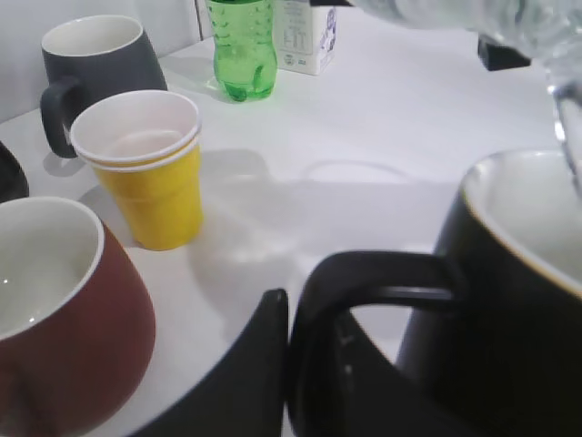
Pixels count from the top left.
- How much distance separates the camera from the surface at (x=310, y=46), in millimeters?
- Around 446 millimeters.
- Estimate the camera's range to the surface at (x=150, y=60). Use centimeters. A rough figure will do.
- Around 36 centimeters.
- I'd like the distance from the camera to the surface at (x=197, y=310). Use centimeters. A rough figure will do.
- Around 26 centimeters.
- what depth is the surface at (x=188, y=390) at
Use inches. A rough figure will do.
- Around 9 inches.
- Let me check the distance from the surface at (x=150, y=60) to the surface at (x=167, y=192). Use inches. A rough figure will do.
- Around 6 inches.
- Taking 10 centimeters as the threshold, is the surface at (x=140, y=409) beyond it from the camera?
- Yes.
